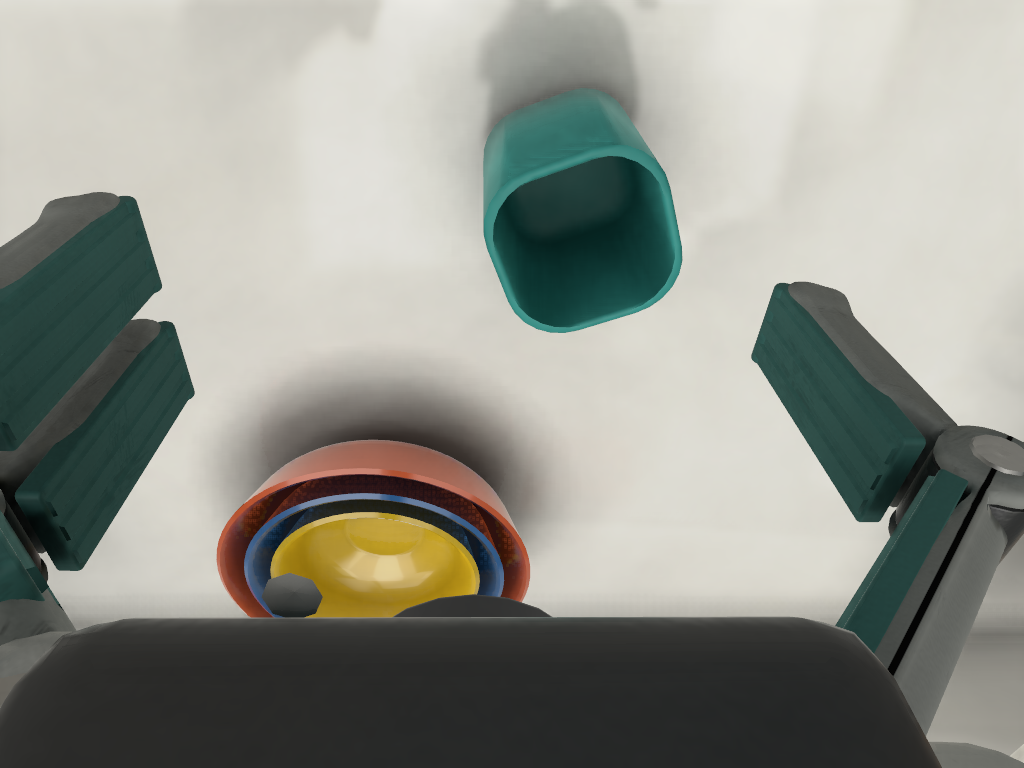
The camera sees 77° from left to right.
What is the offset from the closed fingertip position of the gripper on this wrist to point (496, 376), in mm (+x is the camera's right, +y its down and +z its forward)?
(0, 11, 174)

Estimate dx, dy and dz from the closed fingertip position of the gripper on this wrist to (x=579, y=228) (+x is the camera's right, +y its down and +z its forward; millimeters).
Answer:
(35, -47, 124)

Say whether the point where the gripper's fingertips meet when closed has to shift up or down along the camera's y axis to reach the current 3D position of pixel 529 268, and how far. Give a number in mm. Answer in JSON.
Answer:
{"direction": "up", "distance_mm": 27}

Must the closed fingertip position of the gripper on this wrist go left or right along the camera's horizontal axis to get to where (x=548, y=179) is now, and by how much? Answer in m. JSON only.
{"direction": "right", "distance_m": 0.022}

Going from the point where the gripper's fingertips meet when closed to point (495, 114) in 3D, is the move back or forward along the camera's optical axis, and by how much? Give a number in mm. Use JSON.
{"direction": "forward", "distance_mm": 102}

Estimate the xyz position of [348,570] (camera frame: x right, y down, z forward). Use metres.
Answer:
(-0.088, 0.101, 0.348)

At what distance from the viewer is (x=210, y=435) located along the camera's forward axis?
1.053 feet

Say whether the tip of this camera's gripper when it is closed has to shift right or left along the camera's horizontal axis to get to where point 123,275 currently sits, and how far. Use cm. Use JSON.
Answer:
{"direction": "left", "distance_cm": 5.9}

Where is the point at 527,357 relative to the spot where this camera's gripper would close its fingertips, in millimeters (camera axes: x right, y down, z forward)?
(15, 3, 168)

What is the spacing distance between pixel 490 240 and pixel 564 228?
7.6cm

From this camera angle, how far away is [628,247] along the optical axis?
9.11 inches

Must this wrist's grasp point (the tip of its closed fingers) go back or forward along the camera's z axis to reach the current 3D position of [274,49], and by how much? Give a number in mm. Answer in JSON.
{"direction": "forward", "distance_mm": 86}

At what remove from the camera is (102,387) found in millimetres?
111

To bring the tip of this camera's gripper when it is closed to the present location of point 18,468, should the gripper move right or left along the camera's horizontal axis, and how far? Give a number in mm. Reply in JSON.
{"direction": "left", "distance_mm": 66}

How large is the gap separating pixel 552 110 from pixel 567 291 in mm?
60

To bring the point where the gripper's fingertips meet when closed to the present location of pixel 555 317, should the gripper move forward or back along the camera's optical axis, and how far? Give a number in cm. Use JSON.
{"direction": "forward", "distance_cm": 7.9}

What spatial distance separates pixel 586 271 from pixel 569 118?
0.053m

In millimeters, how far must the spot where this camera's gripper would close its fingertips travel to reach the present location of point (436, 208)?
136

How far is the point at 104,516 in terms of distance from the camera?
107 millimetres

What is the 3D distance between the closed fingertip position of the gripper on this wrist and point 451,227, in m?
0.137
